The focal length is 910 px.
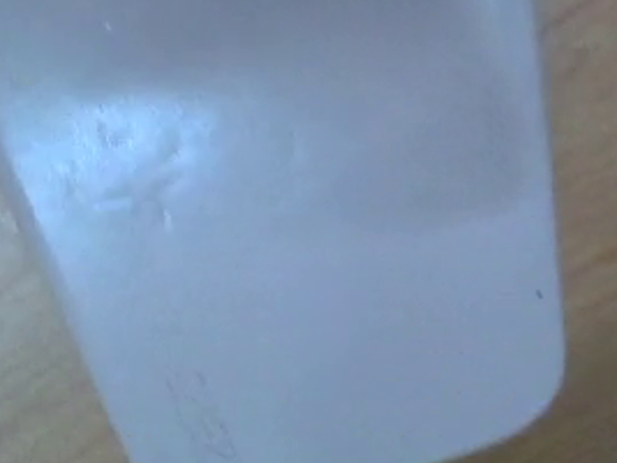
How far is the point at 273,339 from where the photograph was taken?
0.126 m

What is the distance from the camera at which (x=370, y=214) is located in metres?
0.117

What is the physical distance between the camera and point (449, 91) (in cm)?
10.9

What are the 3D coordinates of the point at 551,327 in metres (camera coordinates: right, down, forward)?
(0.035, 0.013, 0.135)

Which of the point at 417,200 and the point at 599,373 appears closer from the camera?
the point at 417,200

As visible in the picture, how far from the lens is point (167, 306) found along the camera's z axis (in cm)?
11.9

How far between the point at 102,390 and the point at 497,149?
0.062 metres

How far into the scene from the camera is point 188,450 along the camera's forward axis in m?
0.136

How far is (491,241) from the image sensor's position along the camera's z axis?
0.124 meters

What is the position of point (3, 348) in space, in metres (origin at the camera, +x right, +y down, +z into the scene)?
(-0.053, 0.020, 0.158)

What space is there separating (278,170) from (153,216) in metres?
0.016

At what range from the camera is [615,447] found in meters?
0.209

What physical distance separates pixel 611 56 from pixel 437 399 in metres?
0.062

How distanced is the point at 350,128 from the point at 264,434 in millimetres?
51

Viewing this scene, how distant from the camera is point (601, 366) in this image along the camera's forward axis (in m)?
0.193

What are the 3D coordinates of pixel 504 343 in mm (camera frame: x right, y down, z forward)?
(28, 16, 135)

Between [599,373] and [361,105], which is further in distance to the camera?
[599,373]

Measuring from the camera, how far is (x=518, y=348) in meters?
0.136

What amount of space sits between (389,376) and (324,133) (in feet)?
0.138
